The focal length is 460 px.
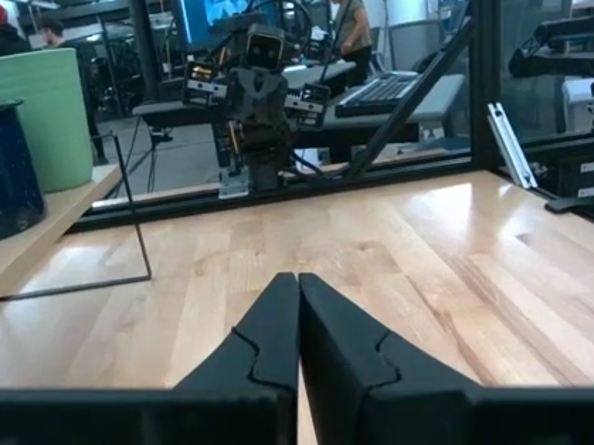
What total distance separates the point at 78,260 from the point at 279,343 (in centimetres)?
64.2

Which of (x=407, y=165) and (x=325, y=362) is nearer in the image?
(x=325, y=362)

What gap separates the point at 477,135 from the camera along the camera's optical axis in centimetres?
77.0

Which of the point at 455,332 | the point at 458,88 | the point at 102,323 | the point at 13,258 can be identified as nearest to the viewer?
the point at 13,258

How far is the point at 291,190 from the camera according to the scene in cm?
76.3

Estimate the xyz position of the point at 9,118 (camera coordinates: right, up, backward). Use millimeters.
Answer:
(-202, 73, -302)

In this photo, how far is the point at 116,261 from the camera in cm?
61.5

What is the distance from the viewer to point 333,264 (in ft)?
1.743

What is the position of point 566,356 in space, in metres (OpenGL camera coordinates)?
(0.194, -0.097, -0.350)

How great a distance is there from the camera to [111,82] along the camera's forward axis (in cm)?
398.2

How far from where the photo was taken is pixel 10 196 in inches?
11.98

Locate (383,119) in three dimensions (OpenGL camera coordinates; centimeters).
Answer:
(17.7, 21.4, -97.2)

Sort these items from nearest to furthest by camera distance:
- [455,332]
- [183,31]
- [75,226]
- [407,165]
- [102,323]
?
1. [455,332]
2. [102,323]
3. [75,226]
4. [407,165]
5. [183,31]

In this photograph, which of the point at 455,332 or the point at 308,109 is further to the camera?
the point at 308,109

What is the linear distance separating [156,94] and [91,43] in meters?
3.307

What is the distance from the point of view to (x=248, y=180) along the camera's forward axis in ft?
2.663

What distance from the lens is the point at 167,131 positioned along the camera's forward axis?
1.271 metres

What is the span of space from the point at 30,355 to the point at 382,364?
18.28 inches

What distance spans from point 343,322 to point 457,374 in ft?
0.069

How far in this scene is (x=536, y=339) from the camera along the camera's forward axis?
372mm

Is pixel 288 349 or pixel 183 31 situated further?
pixel 183 31

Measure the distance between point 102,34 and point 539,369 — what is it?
440.6 cm

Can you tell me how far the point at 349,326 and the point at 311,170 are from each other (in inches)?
29.79
